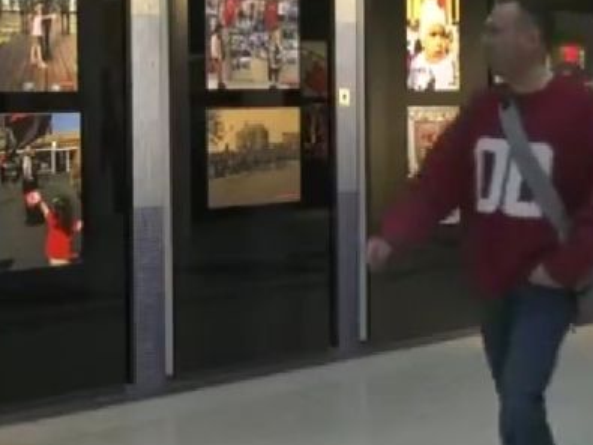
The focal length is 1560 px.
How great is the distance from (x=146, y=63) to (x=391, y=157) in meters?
2.04

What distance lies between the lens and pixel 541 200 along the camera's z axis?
14.9 ft

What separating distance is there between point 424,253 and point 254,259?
1572mm

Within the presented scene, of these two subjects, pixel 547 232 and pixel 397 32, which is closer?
pixel 547 232

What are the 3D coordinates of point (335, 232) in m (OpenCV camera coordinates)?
(0.23, 0.06, 8.98)

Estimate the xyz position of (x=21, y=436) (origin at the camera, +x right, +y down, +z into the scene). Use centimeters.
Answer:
(-124, 96, 708)

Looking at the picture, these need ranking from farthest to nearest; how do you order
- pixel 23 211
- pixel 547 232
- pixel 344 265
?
1. pixel 344 265
2. pixel 23 211
3. pixel 547 232

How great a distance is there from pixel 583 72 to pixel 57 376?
486cm

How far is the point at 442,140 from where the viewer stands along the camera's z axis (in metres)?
4.83

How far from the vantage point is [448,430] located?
7109mm

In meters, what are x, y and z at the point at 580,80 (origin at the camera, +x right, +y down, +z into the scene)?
(0.86, -0.43, 4.71)

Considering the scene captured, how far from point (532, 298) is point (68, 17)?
359 cm

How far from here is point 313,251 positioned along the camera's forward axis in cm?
885

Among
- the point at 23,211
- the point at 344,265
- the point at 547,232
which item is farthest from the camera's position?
the point at 344,265

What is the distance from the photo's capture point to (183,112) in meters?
8.05

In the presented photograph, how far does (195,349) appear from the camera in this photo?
26.9ft

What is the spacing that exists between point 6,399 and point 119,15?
1.94 m

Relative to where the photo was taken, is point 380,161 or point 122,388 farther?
point 380,161

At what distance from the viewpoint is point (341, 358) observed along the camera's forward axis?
908cm

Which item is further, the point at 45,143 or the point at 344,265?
the point at 344,265

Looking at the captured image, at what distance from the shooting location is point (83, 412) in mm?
7620

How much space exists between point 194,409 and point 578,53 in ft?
15.1

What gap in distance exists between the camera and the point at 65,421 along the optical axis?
742 centimetres
